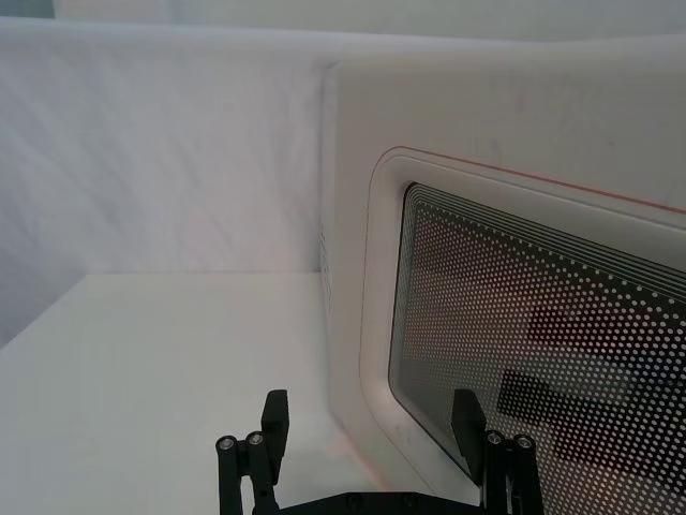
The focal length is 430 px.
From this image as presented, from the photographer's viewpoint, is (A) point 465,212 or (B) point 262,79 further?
(B) point 262,79

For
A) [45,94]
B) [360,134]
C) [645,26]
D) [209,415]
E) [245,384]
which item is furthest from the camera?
[645,26]

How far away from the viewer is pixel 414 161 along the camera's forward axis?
19.1 cm

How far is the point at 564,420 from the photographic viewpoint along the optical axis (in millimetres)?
154

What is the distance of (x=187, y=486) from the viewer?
0.863 feet

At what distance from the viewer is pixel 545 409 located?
0.538 ft

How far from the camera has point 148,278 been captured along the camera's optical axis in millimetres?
519

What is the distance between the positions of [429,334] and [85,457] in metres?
0.242

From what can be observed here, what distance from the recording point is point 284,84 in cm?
47.4

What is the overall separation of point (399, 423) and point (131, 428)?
0.194 m

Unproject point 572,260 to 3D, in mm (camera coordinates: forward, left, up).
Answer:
(142, -76, -1)

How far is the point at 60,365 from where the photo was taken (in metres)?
0.357

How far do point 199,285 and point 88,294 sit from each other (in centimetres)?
12.0

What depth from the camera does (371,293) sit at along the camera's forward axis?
0.793 ft

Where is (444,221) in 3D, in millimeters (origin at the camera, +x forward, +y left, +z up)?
(191, -44, 16)

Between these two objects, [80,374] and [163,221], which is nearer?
[80,374]

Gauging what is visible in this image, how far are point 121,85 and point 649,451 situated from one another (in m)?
0.523

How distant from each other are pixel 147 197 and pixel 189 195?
4.8 centimetres

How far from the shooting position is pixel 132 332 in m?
0.411

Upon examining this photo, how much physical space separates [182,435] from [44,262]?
34.9 cm

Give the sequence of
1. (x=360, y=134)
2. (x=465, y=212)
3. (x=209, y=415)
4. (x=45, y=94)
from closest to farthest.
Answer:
(x=465, y=212)
(x=360, y=134)
(x=209, y=415)
(x=45, y=94)

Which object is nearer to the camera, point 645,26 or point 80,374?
point 80,374

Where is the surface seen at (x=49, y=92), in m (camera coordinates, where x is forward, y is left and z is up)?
(0.443, 0.313, 0.174)
